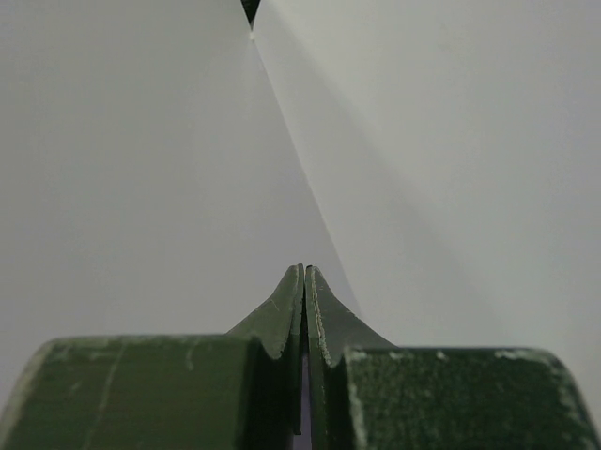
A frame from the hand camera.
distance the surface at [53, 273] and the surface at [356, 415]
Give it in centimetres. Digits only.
79.2

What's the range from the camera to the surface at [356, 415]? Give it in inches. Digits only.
1.3

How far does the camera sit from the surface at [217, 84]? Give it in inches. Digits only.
28.4

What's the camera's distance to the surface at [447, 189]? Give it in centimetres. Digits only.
38.3

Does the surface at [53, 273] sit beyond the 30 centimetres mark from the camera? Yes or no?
Yes

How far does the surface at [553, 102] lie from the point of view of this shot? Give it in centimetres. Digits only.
23.3

